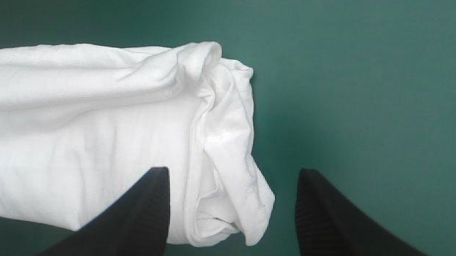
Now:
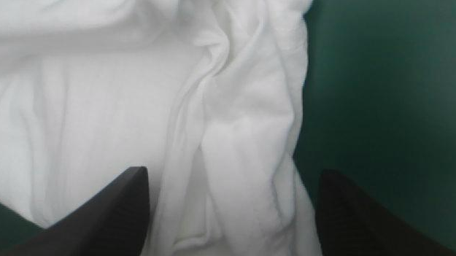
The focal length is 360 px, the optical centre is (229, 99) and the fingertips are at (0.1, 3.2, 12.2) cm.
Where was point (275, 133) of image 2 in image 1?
[242, 138]
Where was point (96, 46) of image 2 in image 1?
[140, 102]
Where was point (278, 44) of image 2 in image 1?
[239, 94]
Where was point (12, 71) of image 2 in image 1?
[64, 126]
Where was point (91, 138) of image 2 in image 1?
[138, 154]
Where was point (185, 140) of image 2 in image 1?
[197, 145]
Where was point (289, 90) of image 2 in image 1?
[246, 117]
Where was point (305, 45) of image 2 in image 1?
[251, 95]
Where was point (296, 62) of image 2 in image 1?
[248, 103]
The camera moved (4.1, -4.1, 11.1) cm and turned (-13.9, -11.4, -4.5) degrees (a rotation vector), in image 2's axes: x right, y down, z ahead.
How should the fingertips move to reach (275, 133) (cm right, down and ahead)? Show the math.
In image 1: (242, 138)
Lens distortion: small
Without the rotation = (242, 138) rotated by (13.9, 11.4, 4.5) degrees = (316, 54)
Parallax in y = 54 - 133 = -79 px
Pixels from centre = 54 - 99 = -45 px
Depth = (focal length * move down - pixels from centre * move ahead) / parallax = (360 * (-4.1) - (-45) * 11.1) / (-79) = (-1476 - (-499.5)) / (-79) = -976.5 / (-79) = 12.4 cm
Right of the camera = (x - centre x) * depth / focal length = (275 - 229) * 12.4 / 360 = 1.6 cm
Down from the camera = (y - centre y) * depth / focal length = (133 - 99) * 12.4 / 360 = 1.2 cm
From the fingertips = (right, down, depth) - fingertips = (1.6, 1.2, 12.4) - (0.1, 3.2, 12.2) = (1.5, -2.0, 0.2) cm
Between the fingers? no
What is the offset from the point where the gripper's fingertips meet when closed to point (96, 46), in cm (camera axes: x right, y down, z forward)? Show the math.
In image 1: (140, 102)
Lens distortion: small
Without the rotation = (140, 102) rotated by (13.9, 11.4, 4.5) degrees = (216, 10)
Parallax in x = 216 - 96 = 120 px
Pixels from centre = 216 - 229 = -13 px
Depth = (focal length * move right - pixels from centre * move ahead) / parallax = (360 * 4.1 - (-13) * 11.1) / 120 = (1476 - (-144.3)) / 120 = 1620.3 / 120 = 13.5 cm
Right of the camera = (x - centre x) * depth / focal length = (96 - 229) * 13.5 / 360 = -5.0 cm
Down from the camera = (y - centre y) * depth / focal length = (46 - 99) * 13.5 / 360 = -2.0 cm
From the fingertips = (right, down, depth) - fingertips = (-5.0, -2.0, 13.5) - (0.1, 3.2, 12.2) = (-5.1, -5.2, 1.3) cm
Between the fingers? no
